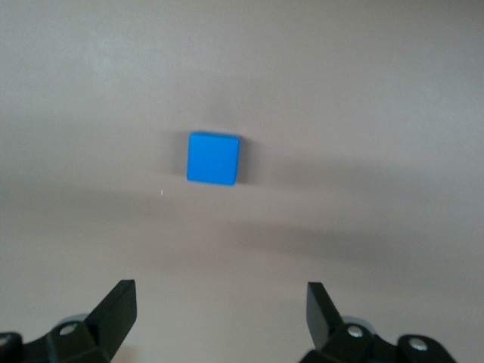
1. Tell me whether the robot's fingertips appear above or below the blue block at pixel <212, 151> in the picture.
In the picture, the robot's fingertips are below the blue block at pixel <212, 151>.
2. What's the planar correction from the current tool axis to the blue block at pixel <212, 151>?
Aligning the claw with the blue block at pixel <212, 151> in the tool frame takes 0.7 inches left and 3.0 inches up.
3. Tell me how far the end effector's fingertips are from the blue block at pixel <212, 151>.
The fingertips are 6.3 inches from the blue block at pixel <212, 151>.
